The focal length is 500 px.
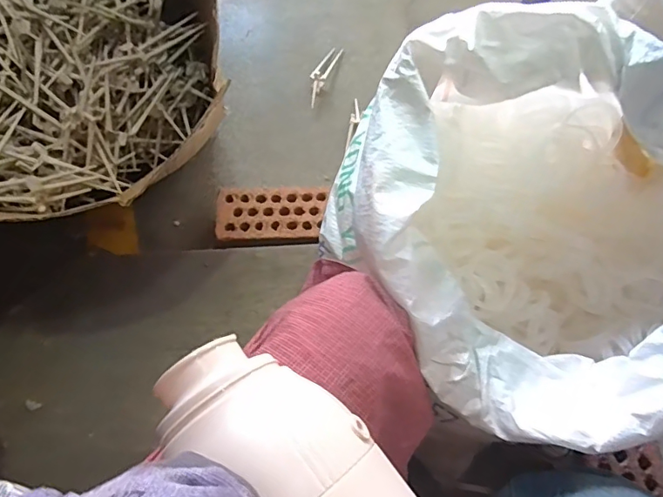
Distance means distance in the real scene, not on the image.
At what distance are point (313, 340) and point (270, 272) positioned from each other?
19.37 inches

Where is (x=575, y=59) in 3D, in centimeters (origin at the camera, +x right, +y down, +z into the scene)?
(22.6, -17.5, 47.4)

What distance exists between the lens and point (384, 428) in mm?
426

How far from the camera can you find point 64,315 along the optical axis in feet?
2.826

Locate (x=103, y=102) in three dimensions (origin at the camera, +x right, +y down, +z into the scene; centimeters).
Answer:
(-33.8, -21.5, 75.2)

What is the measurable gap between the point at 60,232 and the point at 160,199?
0.211 meters

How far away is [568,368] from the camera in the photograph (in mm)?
466

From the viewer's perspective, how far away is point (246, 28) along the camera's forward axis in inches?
51.60

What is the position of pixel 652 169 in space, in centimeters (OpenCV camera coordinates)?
(32.9, -8.0, 51.7)

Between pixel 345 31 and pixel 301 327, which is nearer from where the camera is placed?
pixel 301 327

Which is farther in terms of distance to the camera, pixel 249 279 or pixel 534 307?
pixel 249 279

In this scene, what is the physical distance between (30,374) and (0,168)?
340 mm

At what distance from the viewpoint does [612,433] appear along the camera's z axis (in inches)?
15.89

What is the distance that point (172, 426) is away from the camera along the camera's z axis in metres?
0.286

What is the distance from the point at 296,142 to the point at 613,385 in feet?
2.913

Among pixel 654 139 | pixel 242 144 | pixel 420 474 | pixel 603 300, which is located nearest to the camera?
pixel 654 139

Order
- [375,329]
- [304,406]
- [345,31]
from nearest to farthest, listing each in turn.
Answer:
1. [304,406]
2. [375,329]
3. [345,31]

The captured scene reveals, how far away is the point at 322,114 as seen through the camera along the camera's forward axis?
47.24 inches

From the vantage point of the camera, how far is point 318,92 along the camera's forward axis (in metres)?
1.219

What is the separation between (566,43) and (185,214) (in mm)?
819

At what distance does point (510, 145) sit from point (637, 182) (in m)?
0.148

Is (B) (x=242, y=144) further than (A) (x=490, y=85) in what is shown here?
Yes

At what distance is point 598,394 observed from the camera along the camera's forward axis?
1.428ft
